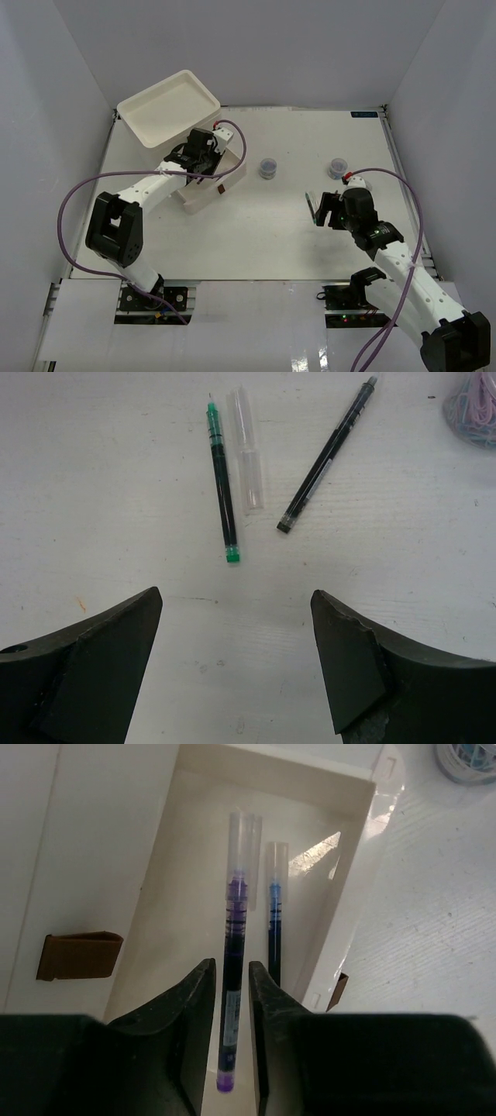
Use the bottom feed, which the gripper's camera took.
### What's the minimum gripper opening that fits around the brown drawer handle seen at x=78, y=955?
The estimated width of the brown drawer handle seen at x=78, y=955 is 2.1 centimeters.

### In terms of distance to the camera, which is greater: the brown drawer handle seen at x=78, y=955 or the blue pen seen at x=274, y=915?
Between the brown drawer handle seen at x=78, y=955 and the blue pen seen at x=274, y=915, the object deeper in the scene is the blue pen.

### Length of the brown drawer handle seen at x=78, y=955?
Along its longest axis, the brown drawer handle seen at x=78, y=955 measures 3.5 centimeters.

